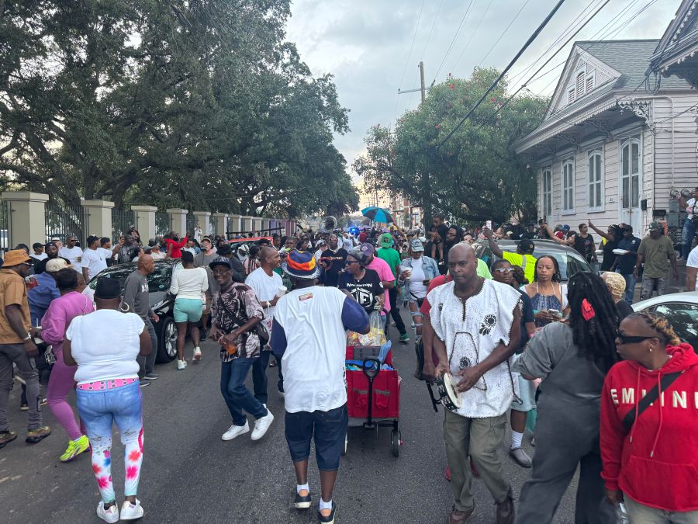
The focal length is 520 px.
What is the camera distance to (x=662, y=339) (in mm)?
2355

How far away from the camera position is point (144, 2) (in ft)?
44.2

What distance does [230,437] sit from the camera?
16.9 feet

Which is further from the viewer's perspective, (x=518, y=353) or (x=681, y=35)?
(x=681, y=35)

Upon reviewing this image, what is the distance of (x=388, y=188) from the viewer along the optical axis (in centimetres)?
2912

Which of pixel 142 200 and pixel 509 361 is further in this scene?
pixel 142 200

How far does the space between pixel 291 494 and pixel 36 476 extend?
7.44ft

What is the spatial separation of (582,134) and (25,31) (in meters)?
17.2

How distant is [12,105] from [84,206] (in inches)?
156

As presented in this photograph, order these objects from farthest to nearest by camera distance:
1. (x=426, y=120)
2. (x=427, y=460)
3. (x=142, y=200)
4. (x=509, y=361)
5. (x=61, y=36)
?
(x=142, y=200), (x=426, y=120), (x=61, y=36), (x=427, y=460), (x=509, y=361)

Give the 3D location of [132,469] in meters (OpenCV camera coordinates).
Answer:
(-1.53, 1.47, 3.69)

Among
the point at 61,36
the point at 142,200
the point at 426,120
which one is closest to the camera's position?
the point at 61,36

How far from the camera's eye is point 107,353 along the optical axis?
142 inches

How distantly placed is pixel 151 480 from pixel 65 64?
15072mm

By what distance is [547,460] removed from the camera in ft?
9.68

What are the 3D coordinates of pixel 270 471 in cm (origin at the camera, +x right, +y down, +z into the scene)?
(-67, 179, 445)

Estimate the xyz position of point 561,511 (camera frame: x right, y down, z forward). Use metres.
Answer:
(1.55, 1.81, 3.80)

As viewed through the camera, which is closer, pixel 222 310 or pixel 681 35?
pixel 222 310

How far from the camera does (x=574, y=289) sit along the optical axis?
3051mm

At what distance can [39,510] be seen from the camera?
3.89 m

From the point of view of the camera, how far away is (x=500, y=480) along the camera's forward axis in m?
3.31

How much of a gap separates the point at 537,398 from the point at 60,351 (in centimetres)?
415

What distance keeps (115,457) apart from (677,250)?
13508 mm
